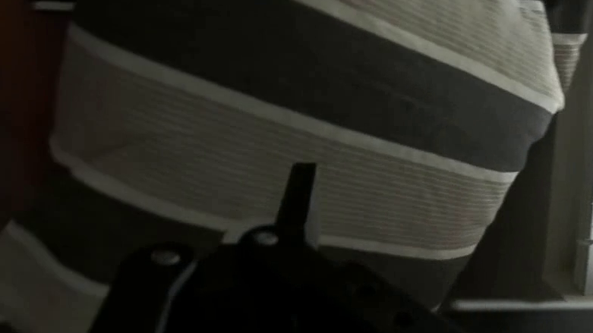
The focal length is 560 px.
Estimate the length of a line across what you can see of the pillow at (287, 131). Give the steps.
Actual size ~ 34.0 cm
Endpoints: (63, 60), (503, 200)
Size in the image = sqrt((503 - 63)**2 + (200 - 60)**2) = 462 px
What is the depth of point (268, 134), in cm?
36.8
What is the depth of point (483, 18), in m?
0.406
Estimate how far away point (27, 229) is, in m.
0.376
